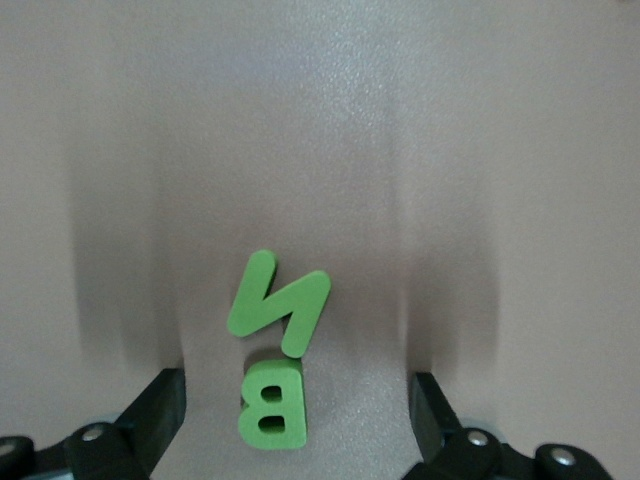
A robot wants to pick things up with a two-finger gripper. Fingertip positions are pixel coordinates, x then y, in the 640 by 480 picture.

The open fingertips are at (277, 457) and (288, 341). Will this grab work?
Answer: No

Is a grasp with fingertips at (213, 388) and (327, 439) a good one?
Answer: Yes

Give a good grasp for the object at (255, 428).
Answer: [[209, 400], [333, 399]]

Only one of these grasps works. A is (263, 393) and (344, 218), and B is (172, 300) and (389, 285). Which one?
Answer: B

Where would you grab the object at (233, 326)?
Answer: [[212, 274], [348, 324]]

